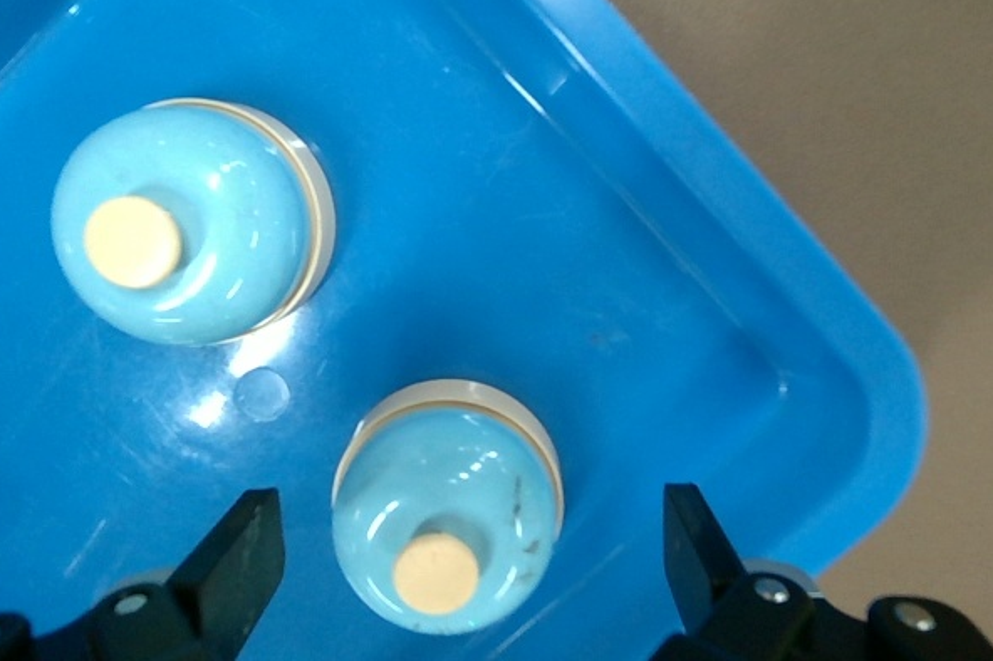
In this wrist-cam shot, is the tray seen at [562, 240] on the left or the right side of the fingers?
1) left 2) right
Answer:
2) right
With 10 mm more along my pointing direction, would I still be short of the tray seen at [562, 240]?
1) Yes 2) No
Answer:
1) Yes
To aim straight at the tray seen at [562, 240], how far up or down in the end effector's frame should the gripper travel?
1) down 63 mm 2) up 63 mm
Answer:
2) up 63 mm
